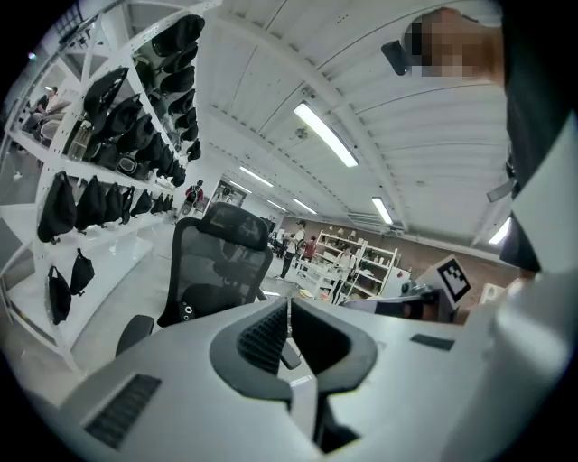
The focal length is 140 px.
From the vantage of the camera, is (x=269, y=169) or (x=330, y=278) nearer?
(x=330, y=278)

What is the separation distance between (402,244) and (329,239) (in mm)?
2484

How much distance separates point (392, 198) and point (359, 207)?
1.64 metres

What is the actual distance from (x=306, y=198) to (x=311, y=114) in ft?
12.70

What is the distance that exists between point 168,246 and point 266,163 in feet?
11.51

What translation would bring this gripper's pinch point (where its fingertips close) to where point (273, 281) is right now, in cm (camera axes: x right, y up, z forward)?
(-16.6, -46.5, 126.2)

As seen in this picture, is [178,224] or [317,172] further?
[317,172]

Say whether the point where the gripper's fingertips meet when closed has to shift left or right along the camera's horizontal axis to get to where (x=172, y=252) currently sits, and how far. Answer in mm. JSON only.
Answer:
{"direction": "left", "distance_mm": 525}

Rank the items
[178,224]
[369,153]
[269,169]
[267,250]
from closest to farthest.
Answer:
1. [178,224]
2. [267,250]
3. [369,153]
4. [269,169]

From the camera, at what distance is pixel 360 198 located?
138.40 inches

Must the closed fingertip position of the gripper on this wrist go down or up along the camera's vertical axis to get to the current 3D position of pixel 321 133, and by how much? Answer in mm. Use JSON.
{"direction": "up", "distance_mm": 1384}

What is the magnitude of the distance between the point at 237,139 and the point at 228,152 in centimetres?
127.8

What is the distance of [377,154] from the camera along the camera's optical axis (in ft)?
5.85

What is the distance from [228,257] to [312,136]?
8.364 feet

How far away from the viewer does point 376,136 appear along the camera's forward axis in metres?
1.57

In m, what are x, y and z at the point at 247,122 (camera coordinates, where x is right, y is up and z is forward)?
(-0.888, 2.353, 2.405)

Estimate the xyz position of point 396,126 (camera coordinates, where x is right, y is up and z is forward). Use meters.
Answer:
(1.408, 1.376, 1.242)

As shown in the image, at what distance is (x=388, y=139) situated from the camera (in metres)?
1.49

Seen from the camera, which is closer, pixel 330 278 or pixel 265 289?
pixel 265 289

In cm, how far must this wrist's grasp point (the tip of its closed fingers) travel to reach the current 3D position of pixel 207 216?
59.0

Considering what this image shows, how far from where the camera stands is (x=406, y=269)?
10.215ft

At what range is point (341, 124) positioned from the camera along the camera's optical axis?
164.8cm

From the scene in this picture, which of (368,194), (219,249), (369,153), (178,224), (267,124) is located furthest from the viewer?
(368,194)

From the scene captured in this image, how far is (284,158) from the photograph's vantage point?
3.17m

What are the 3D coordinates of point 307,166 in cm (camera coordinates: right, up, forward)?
(49.3, 168.3, 330.6)

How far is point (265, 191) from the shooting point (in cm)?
519.9

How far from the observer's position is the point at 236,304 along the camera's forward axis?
65.3 centimetres
